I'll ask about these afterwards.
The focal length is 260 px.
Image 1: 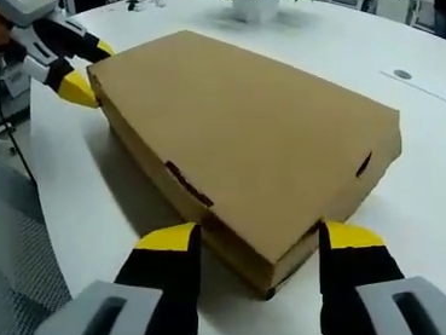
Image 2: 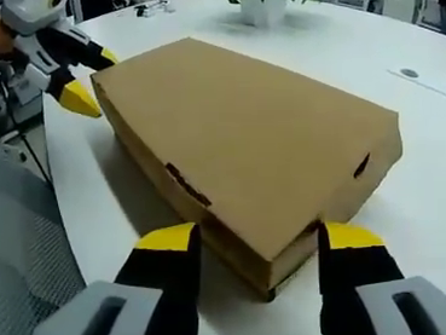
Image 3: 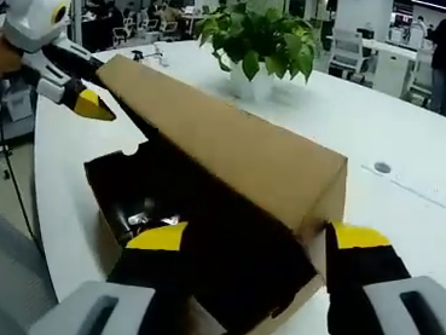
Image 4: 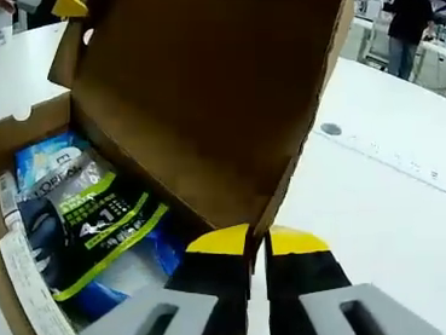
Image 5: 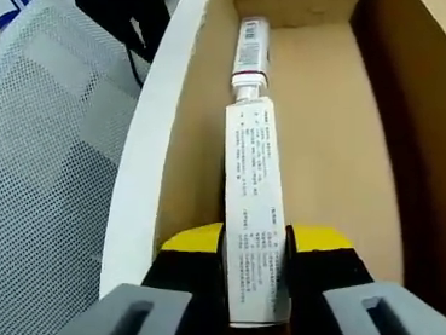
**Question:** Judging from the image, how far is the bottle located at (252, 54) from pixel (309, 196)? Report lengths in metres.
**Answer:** 0.124 m.

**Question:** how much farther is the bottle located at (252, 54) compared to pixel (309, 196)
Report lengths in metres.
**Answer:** 0.029 m.

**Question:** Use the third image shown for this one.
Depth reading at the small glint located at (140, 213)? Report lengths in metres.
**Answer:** 0.338 m.

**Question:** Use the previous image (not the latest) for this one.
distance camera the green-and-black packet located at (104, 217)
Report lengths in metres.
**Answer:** 0.193 m.

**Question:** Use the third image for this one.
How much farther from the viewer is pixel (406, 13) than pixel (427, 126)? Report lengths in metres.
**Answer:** 3.235 m.

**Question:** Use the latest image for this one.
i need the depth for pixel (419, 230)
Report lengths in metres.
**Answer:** 0.132 m.

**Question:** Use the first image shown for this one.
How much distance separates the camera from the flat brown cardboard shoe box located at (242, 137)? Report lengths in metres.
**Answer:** 0.147 m.

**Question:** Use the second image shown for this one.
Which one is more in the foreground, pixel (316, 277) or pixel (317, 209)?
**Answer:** Pixel (317, 209).

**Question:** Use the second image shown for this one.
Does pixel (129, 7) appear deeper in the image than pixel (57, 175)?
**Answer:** Yes.

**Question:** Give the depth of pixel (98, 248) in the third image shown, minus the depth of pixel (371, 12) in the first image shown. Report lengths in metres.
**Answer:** -2.063 m.

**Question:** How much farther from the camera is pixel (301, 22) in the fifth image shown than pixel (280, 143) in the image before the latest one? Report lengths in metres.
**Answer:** 0.083 m.

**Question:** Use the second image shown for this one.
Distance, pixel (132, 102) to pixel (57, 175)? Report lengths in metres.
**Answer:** 0.183 m.

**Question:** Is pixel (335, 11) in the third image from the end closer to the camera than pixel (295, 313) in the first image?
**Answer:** No.

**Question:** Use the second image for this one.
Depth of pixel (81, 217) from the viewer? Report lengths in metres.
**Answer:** 0.238 m.

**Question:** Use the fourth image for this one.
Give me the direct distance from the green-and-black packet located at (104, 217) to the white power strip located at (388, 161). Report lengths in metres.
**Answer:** 0.402 m.

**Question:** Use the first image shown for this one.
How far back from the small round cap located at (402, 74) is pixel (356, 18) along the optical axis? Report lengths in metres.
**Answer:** 0.322 m.

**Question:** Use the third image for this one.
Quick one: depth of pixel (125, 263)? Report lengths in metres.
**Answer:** 0.087 m.

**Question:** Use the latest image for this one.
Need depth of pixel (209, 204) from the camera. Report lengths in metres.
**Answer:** 0.148 m.

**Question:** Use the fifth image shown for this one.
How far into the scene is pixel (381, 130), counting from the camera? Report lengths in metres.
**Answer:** 0.166 m.

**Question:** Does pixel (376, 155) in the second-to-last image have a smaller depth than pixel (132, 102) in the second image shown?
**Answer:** No.

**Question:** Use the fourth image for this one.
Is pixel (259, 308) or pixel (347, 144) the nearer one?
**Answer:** Pixel (259, 308).

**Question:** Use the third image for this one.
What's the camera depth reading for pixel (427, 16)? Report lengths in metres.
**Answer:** 3.473 m.

